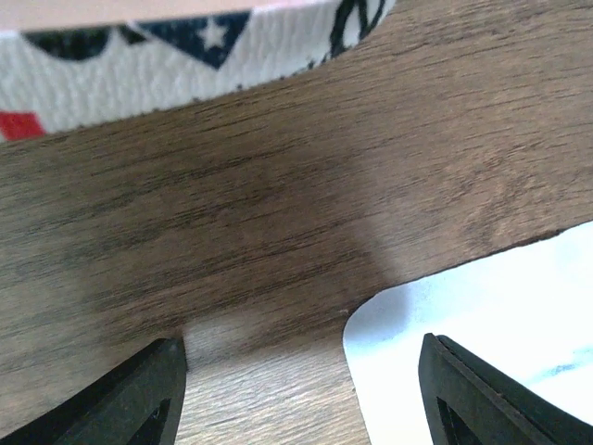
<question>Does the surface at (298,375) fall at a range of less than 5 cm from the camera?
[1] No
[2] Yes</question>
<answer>1</answer>
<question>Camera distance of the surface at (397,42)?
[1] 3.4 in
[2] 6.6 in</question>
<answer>1</answer>
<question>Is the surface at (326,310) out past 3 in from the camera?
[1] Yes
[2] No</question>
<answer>1</answer>
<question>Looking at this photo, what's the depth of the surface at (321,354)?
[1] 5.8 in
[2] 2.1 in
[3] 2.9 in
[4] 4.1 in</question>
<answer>4</answer>
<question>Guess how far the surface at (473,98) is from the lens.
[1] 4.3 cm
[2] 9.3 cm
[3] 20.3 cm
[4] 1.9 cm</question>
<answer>2</answer>
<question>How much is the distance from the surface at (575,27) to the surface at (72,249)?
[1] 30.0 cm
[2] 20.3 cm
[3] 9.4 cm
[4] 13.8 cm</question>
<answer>4</answer>
